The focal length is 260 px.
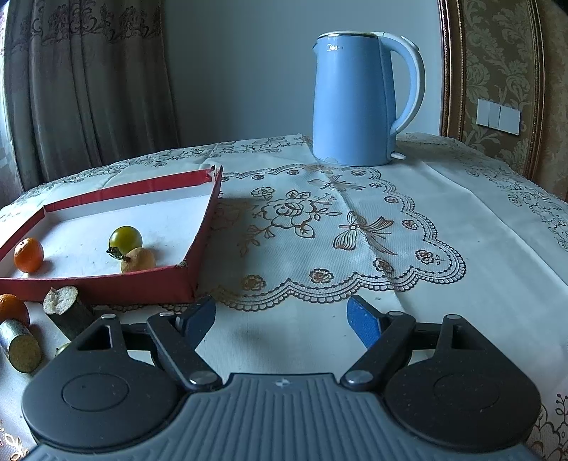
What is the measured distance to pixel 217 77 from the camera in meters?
1.02

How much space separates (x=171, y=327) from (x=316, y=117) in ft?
1.42

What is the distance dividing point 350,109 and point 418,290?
30.6cm

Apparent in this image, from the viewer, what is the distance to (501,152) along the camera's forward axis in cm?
62.8

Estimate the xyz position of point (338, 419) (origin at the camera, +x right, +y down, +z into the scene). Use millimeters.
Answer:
(11, 37, 44)

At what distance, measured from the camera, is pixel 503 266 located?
7.25 inches

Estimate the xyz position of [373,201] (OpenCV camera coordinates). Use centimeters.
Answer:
(10.4, -3.9, 29.0)

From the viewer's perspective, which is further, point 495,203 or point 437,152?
point 437,152

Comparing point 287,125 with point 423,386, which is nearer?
point 423,386

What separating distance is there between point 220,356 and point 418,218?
23.5 centimetres

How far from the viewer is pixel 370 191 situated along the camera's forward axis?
0.32 meters

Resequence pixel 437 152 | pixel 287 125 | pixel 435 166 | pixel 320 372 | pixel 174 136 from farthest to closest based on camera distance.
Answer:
pixel 174 136 > pixel 287 125 > pixel 437 152 > pixel 435 166 > pixel 320 372

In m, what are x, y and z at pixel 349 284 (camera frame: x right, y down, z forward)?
(0.049, 0.035, 0.189)

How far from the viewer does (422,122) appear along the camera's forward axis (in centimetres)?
76.6

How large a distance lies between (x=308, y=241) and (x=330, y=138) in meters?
0.24

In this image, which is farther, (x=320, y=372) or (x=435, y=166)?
(x=435, y=166)

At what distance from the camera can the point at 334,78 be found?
14.24 inches

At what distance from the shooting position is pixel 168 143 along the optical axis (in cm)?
122.5

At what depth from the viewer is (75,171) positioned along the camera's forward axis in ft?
2.40

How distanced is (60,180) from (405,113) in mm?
837

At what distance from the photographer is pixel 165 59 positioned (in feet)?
3.33

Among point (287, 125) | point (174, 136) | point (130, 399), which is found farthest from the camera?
point (174, 136)

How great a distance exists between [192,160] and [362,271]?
41.0 cm
